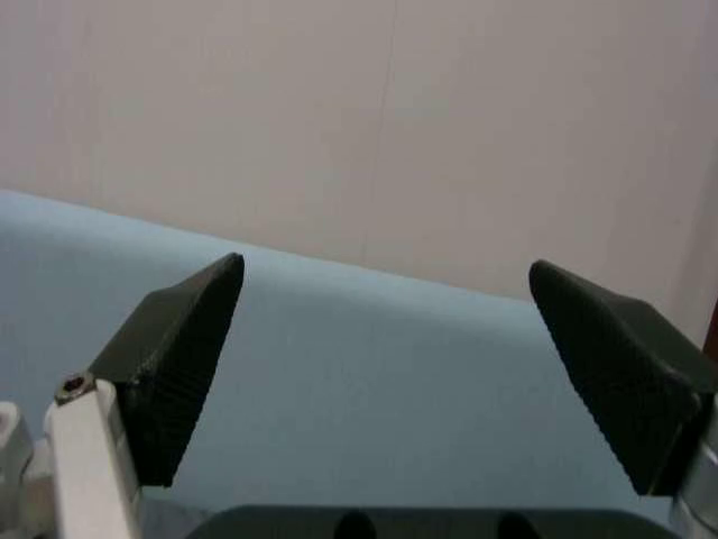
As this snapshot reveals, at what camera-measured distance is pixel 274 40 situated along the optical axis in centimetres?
71.8

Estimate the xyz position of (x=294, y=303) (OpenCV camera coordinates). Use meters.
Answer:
(-0.111, 0.044, 0.659)

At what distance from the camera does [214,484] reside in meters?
0.714

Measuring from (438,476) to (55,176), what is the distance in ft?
2.969

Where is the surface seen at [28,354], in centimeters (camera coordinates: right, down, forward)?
(-60.0, 11.4, 66.0)

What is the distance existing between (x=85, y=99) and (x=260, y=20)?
372mm

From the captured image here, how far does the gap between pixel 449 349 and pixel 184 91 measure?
0.642 meters

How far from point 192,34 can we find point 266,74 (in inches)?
6.02

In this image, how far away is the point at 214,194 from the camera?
75.9cm

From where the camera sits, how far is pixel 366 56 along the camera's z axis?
2.390ft

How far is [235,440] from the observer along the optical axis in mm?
702

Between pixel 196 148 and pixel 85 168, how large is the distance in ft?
0.764

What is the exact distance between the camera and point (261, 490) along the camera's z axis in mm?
720

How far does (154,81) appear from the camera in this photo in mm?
721

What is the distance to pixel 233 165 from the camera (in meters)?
0.751

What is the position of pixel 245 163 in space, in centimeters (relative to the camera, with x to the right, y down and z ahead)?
(-22.9, -16.7, 75.0)

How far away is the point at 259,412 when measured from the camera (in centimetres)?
69.4

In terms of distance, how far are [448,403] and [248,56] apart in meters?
0.640
